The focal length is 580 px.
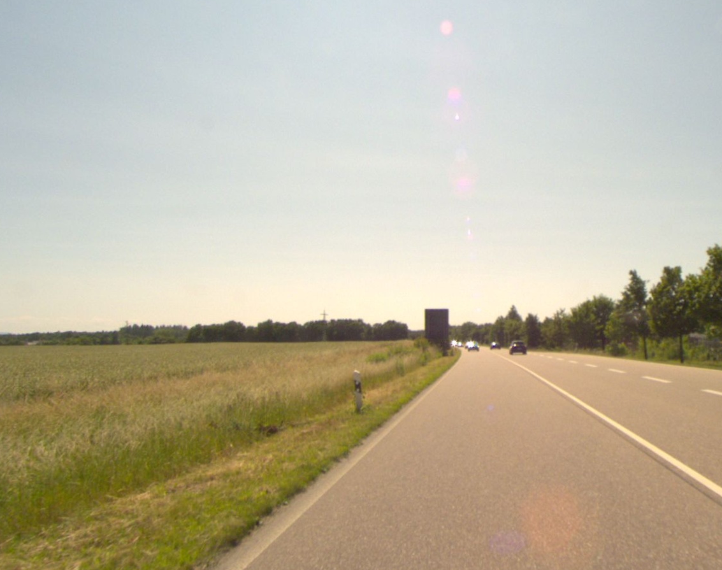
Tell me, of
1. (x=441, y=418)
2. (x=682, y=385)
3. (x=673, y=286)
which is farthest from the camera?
(x=673, y=286)

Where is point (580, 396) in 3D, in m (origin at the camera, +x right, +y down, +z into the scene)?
(6.10, 3.07, 15.01)

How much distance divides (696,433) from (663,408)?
349 cm

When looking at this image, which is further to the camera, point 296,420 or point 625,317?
point 625,317

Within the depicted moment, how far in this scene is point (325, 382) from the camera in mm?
17778

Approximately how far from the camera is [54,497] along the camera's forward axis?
265 inches

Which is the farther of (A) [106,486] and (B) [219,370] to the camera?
(B) [219,370]

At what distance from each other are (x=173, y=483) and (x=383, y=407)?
692cm

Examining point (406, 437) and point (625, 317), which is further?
point (625, 317)

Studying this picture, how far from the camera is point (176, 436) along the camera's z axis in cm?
1009

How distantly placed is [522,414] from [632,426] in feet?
9.34

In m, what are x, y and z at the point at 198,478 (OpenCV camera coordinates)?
(-2.20, 2.77, 8.65)

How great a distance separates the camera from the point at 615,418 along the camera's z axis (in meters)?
10.6

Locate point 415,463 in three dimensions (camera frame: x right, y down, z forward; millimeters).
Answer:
(777, 2470, 7840)

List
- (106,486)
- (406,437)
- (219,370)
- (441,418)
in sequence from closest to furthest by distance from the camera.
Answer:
(106,486)
(406,437)
(441,418)
(219,370)

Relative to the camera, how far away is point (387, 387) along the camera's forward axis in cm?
2154

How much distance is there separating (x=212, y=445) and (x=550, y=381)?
14078mm

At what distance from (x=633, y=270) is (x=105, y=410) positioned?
48.0m

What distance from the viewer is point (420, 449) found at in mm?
8927

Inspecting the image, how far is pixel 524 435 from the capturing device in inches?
368

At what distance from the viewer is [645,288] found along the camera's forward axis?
5061 cm

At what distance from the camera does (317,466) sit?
7758 millimetres

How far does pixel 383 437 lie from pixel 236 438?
2798 mm
